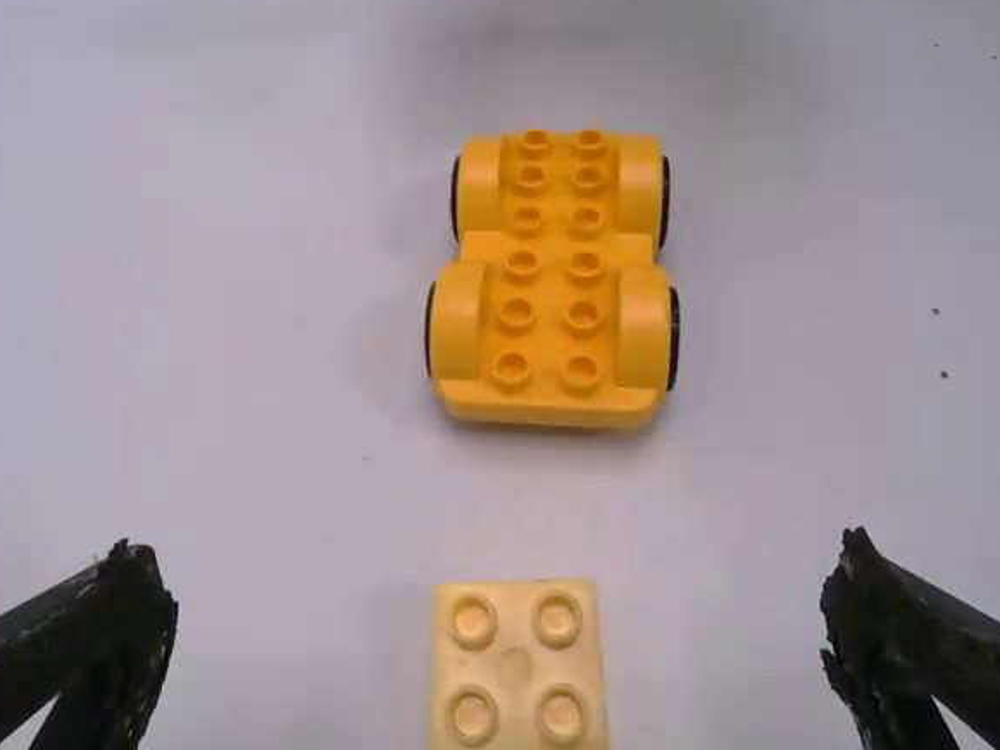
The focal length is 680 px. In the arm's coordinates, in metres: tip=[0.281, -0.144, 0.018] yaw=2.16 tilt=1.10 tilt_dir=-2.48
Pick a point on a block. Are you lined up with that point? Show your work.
Block: at (518, 669)
Where the gripper would land, going straight down: (519, 644)
Offset right in the picture ≈ -0.001 m
Offset up in the picture ≈ -0.004 m
Picture right, in the arm's axes = (cos(yaw), sin(yaw)) = (cos(2.16), sin(2.16)) = (-0.556, 0.831)
Picture up, in the arm's axes = (-sin(yaw), cos(yaw)) = (-0.831, -0.556)
Move = offset right * picture right + offset up * picture up = -0.001 * (-0.556, 0.831) + (-0.004) * (-0.831, -0.556) = (0.004, 0.001) m
Target = tip + move = (0.281, -0.144) + (0.004, 0.001) = (0.285, -0.143) m
Distance to move = sqrt(0.004^2 + 0.001^2) = 0.004 m
Lined up (within 0.02 m)? 0.004 < 0.02, so yes
